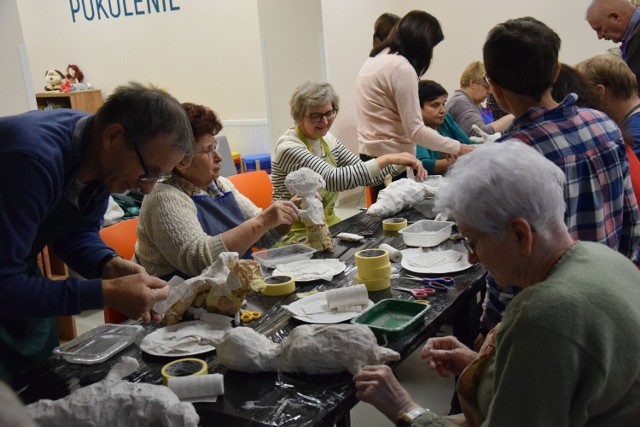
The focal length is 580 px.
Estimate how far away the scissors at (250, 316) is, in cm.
182.4
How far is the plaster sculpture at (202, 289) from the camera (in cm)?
178.1
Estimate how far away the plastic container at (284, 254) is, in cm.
239.8
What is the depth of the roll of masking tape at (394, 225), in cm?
269.4
